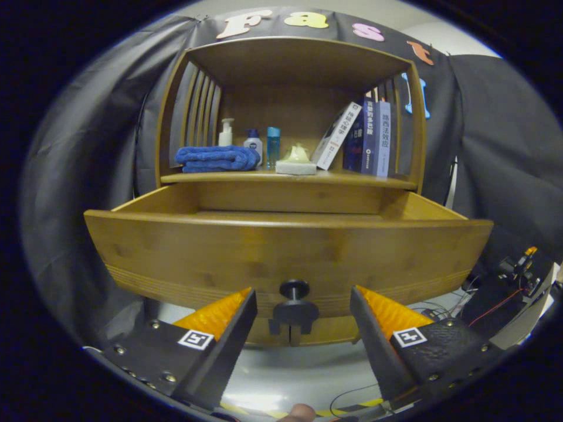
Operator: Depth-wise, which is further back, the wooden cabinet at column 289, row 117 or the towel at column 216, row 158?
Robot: The wooden cabinet, it's more distant.
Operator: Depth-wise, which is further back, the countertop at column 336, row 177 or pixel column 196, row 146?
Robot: Pixel column 196, row 146, it's more distant.
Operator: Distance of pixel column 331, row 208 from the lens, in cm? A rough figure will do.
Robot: About 47 cm.
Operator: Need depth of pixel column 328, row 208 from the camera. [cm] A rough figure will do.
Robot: Somewhere near 47 cm.
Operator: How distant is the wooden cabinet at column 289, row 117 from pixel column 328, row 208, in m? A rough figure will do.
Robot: 0.42 m
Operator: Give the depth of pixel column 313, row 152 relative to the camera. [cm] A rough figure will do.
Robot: Approximately 65 cm.
